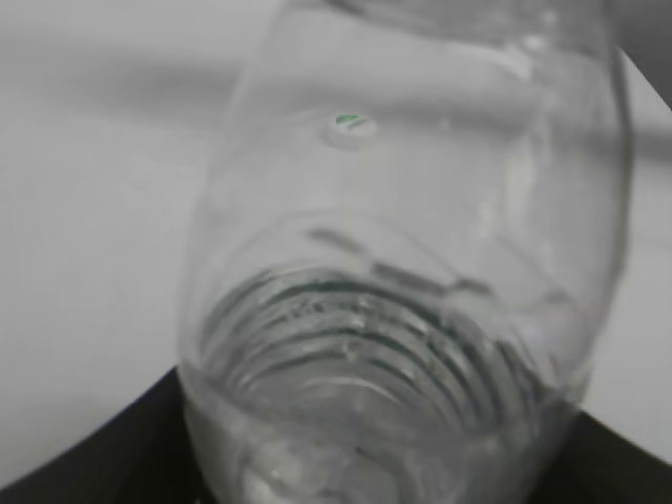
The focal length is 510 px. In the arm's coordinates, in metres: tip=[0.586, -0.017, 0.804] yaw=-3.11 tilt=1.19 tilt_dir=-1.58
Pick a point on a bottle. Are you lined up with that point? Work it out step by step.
Bottle: pixel (410, 235)
Where the gripper would land if it went straight down: below the picture
Gap right in the picture ≈ 0.044 m
Gap up in the picture ≈ 0.140 m
Picture right, in the arm's axes = (cos(yaw), sin(yaw)) = (cos(-3.11), sin(-3.11)) = (-1.000, -0.032)
Picture up, in the arm's axes = (-sin(yaw), cos(yaw)) = (0.032, -1.000)
Move = gap right × picture right + gap up × picture up = 0.044 × (-1.000, -0.032) + 0.140 × (0.032, -1.000) = (-0.040, -0.141) m
New position = tip + move = (0.586, -0.017) + (-0.040, -0.141) = (0.546, -0.158) m
Length of the move = √((-0.040)² + (-0.141)²) = 0.147 m
Lined up (within 0.02 m)? 0.147 ≥ 0.02, so no
